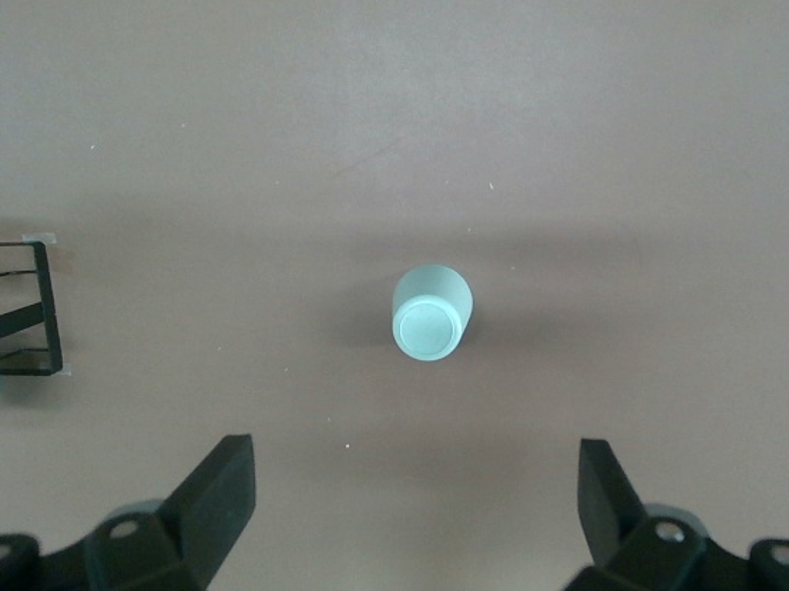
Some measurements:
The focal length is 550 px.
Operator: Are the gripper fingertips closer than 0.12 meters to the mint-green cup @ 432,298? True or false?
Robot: False.
